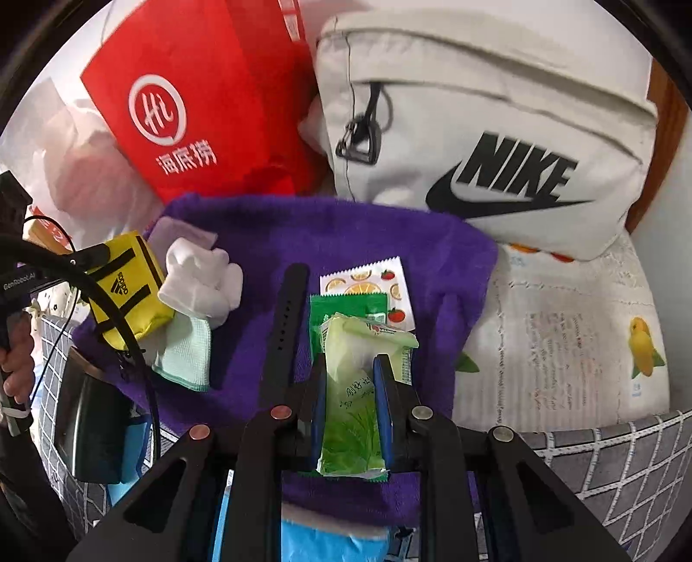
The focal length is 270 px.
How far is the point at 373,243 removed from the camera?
21.1cm

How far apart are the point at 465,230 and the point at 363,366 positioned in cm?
13.0

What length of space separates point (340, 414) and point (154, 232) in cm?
28.7

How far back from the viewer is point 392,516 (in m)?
0.097

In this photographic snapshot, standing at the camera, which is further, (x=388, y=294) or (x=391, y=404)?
(x=388, y=294)

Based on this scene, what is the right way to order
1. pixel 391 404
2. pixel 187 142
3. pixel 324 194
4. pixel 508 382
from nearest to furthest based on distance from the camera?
pixel 391 404
pixel 508 382
pixel 187 142
pixel 324 194

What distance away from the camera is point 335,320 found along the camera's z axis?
0.406ft

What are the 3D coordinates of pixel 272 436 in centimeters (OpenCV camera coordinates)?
(-2.2, 4.0, 6.6)

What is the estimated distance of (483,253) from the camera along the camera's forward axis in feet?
0.548

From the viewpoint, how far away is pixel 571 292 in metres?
0.178

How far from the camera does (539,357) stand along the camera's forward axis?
15.9 centimetres

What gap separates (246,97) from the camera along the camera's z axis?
151 mm

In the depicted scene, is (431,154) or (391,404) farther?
(431,154)

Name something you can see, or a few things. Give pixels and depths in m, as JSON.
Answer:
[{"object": "green tissue pack", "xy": [353, 389], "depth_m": 0.106}]

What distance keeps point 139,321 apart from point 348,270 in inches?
6.92

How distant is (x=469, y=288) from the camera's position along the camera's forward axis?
0.152 m

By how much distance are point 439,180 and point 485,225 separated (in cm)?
5.2

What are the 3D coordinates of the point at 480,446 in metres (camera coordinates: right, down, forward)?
(0.039, 0.046, 0.064)
